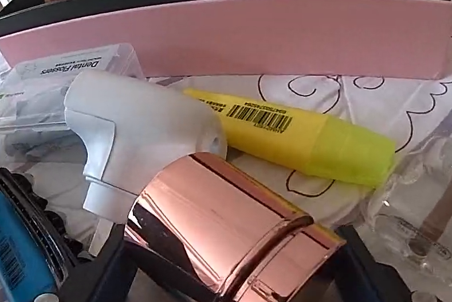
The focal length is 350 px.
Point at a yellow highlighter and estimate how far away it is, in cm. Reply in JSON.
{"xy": [316, 144], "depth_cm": 12.7}
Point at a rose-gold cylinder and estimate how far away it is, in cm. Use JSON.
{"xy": [214, 237], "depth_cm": 8.7}
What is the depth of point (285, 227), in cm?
8.8
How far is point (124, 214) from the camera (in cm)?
10.9
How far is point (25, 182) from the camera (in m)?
0.143
